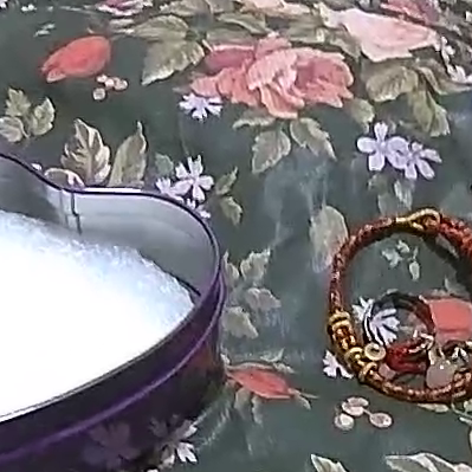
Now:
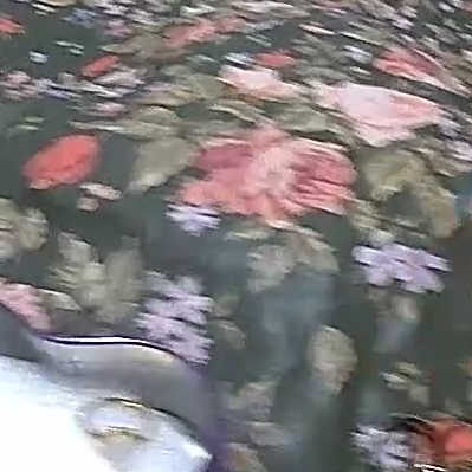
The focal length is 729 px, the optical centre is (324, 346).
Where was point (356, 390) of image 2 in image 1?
[352, 266]
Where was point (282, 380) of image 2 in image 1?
[279, 251]
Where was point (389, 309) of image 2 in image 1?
[385, 193]
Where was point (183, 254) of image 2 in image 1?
[188, 139]
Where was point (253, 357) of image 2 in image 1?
[252, 232]
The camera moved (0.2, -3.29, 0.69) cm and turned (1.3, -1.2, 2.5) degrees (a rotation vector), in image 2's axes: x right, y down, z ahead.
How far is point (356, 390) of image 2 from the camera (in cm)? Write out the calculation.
Match in image 1: (352, 266)
Lens distortion: small
Without the rotation = (352, 266) rotated by (-1.3, 1.2, -2.5) degrees = (364, 281)
Parallax in y = 281 - 390 = -109 px
Pixels from centre = 281 - 346 = -65 px
Depth = (focal length * move down - pixels from centre * move ahead) / parallax = (729 * (-3.29) - (-65) * 0.69) / (-109) = (-2398.41 - (-44.85)) / (-109) = -2353.56 / (-109) = 21.6 cm
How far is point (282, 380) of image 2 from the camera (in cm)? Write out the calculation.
Match in image 1: (279, 251)
Lens distortion: small
Without the rotation = (279, 251) rotated by (-1.3, 1.2, -2.5) degrees = (291, 270)
Parallax in y = 270 - 380 = -110 px
Pixels from centre = 270 - 346 = -76 px
Depth = (focal length * move down - pixels from centre * move ahead) / parallax = (729 * (-3.29) - (-76) * 0.69) / (-110) = (-2398.41 - (-52.44)) / (-110) = -2345.97 / (-110) = 21.3 cm
